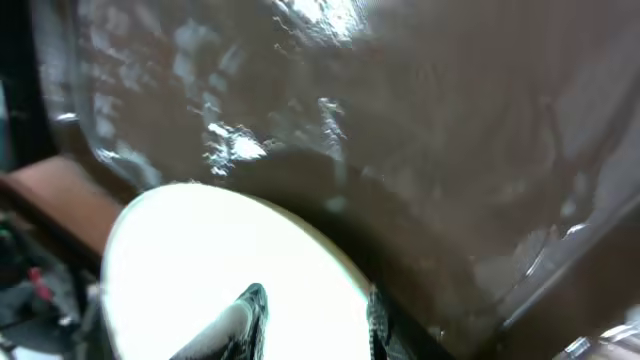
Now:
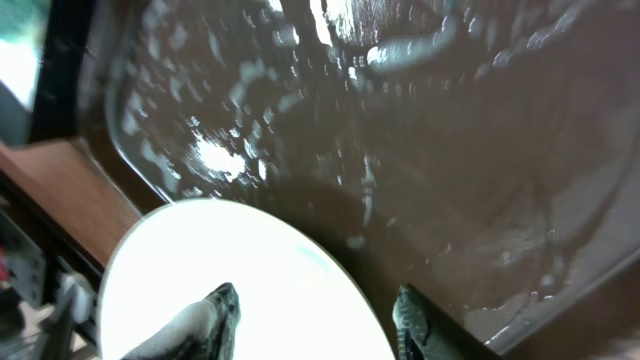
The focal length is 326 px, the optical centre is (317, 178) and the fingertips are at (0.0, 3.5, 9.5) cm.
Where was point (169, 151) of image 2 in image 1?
[144, 147]
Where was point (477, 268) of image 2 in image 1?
[479, 207]
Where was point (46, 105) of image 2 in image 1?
[20, 125]
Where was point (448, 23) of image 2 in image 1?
out of view
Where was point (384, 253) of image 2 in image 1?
[368, 211]
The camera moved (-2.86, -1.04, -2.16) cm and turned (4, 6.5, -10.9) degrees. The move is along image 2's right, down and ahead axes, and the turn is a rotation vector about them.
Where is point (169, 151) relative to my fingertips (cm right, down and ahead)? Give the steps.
In image 1: (144, 147)
Lens distortion: small
With the camera's turn undone = (144, 147) rotated by (-4, -6.5, 10.9) degrees = (103, 131)
Disparity in x = 103 − 169 = -66 px
Pixels from centre = 103 − 317 = -214 px
Depth = (focal length × move right − pixels from centre × move ahead) / disparity = (326 × (-2.86) − (-214) × (-2.16)) / (-66) = (-932.36 − 462.24) / (-66) = -1394.6 / (-66) = 21.1 cm
Right of the camera = (x − centre x) × depth / focal length = (169 − 317) × 21.1 / 326 = -9.6 cm
Down from the camera = (y − centre y) × depth / focal length = (151 − 178) × 21.1 / 326 = -1.7 cm
From the fingertips = (right, down, depth) − fingertips = (-9.6, -1.7, 21.1) − (0.0, 3.5, 9.5) = (-9.6, -5.2, 11.6) cm
If I closed now, would that point be between the fingertips? no
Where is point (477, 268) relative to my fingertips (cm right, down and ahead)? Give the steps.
In image 1: (479, 207)
Lens distortion: small
With the camera's turn undone = (479, 207) rotated by (-4, -6.5, 10.9) degrees = (427, 254)
Disparity in x = 427 − 477 = -50 px
Pixels from centre = 427 − 317 = 110 px
Depth = (focal length × move right − pixels from centre × move ahead) / disparity = (326 × (-2.86) − 110 × (-2.16)) / (-50) = (-932.36 − (-237.6)) / (-50) = -694.76 / (-50) = 13.9 cm
Right of the camera = (x − centre x) × depth / focal length = (477 − 317) × 13.9 / 326 = 6.8 cm
Down from the camera = (y − centre y) × depth / focal length = (268 − 178) × 13.9 / 326 = 3.8 cm
From the fingertips = (right, down, depth) − fingertips = (6.8, 3.8, 13.9) − (0.0, 3.5, 9.5) = (6.8, 0.3, 4.4) cm
If I closed now, would that point be between the fingertips? no
